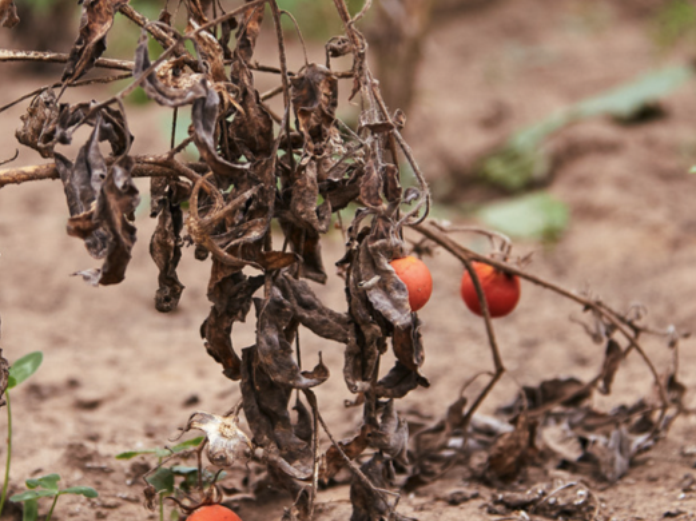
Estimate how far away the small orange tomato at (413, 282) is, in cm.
252.5
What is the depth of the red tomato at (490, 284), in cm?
263.2
